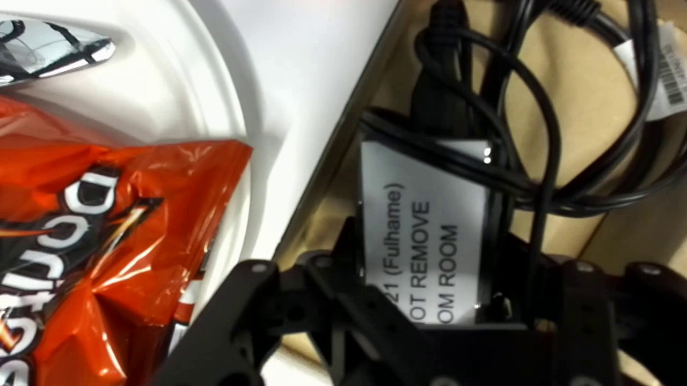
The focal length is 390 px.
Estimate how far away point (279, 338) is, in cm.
11.9
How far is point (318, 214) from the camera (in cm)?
18.7
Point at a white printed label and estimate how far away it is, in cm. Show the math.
Position in the image: (423, 204)
Opposite edges: (364, 233), (482, 233)
Apparent size = 482 - 364 = 118 px
Real size ≈ 4.1 cm
Depth = focal length * real size / apparent size = 390 * 4.1 / 118 = 13.6 cm
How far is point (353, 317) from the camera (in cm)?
9.4
